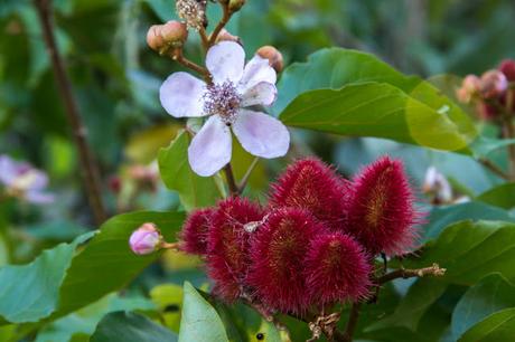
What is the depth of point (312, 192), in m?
0.808
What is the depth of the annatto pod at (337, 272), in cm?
78.5
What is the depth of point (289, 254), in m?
0.788
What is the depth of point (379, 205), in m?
0.807
